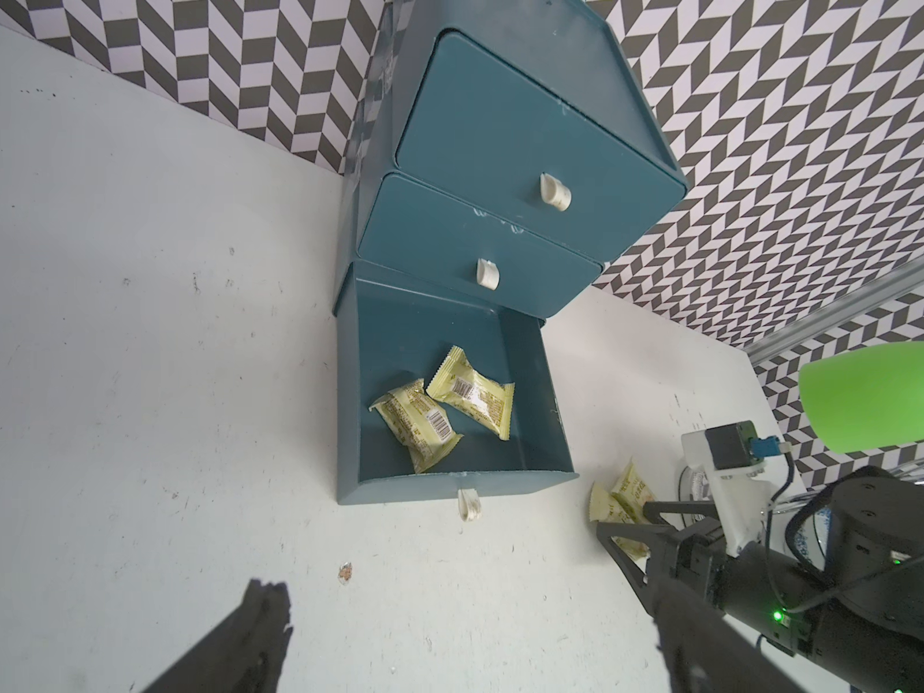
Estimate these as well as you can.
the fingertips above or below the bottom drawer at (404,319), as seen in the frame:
below
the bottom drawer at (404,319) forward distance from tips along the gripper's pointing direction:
12 inches
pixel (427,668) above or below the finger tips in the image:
below
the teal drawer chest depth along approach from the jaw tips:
8 inches
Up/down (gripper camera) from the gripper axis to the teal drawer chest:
up
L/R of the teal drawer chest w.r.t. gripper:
right
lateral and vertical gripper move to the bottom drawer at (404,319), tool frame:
2 inches to the left / 2 inches down
